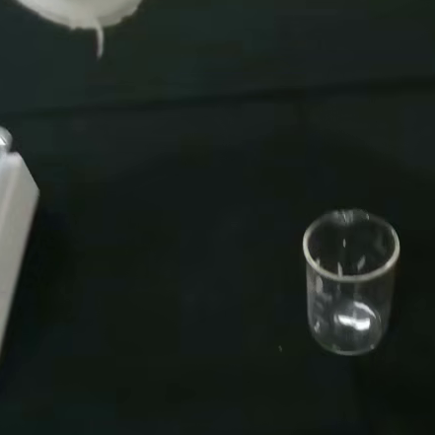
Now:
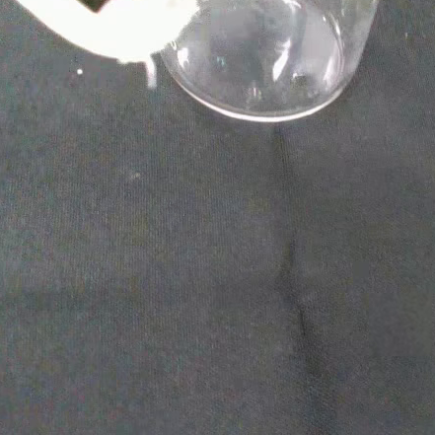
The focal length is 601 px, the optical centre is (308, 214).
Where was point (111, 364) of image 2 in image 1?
out of view
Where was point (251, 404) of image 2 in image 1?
out of view
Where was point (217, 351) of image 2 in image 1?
out of view
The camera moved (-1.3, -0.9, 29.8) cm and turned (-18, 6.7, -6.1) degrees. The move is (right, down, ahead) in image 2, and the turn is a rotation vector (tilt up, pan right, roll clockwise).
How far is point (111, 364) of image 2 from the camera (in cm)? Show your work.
Match in image 1: out of view, so can't triangulate
Depth ≈ 16.1 cm
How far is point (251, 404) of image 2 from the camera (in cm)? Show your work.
Match in image 1: out of view, so can't triangulate
Depth ≈ 16.2 cm
